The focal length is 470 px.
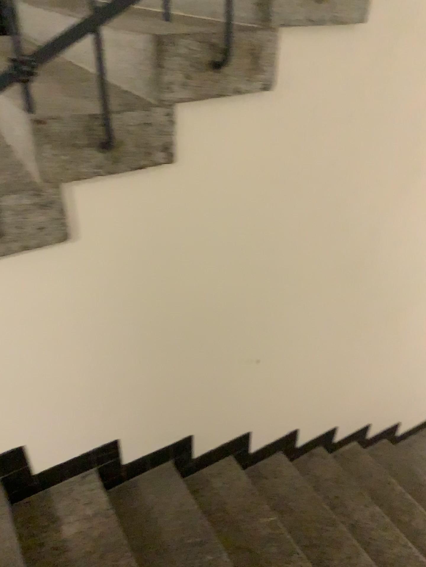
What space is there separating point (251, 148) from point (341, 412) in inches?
68.0

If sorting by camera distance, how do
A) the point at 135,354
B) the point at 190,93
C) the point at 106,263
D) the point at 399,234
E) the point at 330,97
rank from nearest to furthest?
the point at 190,93, the point at 106,263, the point at 330,97, the point at 135,354, the point at 399,234

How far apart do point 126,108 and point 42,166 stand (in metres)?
0.25

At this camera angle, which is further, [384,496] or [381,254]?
[384,496]

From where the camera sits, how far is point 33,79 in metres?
1.36

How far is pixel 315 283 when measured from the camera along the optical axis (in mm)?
1846

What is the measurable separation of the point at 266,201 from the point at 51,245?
0.68 metres

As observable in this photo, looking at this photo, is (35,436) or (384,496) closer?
(35,436)

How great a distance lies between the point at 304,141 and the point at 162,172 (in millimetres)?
485

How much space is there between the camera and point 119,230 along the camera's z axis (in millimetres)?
1274

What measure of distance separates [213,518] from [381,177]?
146cm

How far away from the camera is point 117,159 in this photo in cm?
113

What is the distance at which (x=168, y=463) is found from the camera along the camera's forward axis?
1.92 m

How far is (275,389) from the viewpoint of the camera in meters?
2.07

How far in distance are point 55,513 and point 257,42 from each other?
1.56m

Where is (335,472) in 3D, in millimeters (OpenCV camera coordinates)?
(640, 1014, 2447)

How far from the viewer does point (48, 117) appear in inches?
42.4

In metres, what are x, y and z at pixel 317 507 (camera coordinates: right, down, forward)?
(0.48, 1.06, 2.16)

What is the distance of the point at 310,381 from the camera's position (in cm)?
219

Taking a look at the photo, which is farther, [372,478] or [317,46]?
[372,478]

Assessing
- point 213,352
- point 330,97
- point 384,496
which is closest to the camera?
point 330,97

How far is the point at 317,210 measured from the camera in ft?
5.40

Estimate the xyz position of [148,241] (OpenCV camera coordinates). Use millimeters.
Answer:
(-181, -103, 1344)
